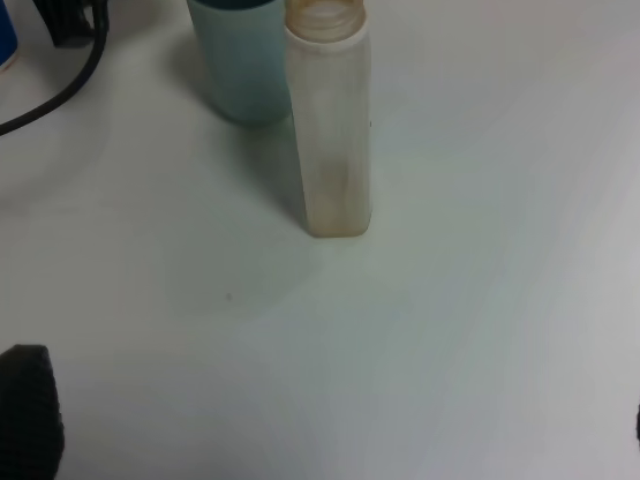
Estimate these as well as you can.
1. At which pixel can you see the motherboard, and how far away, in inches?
I don't see the motherboard anywhere in the frame.
